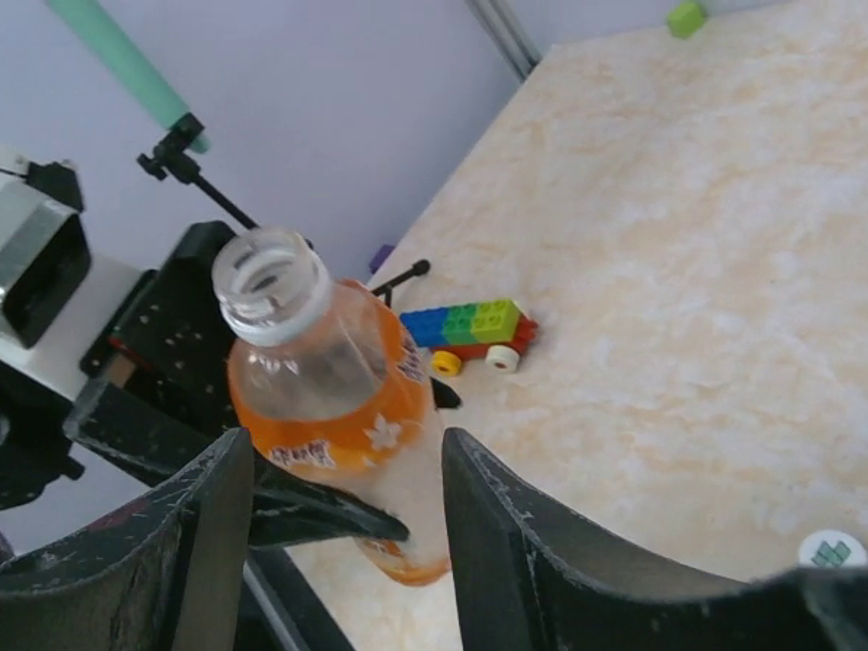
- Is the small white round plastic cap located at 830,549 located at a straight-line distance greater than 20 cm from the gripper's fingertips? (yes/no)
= Yes
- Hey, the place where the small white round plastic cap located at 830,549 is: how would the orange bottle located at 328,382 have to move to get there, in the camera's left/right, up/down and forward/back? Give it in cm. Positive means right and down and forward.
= +24.9, +9.2, +13.8
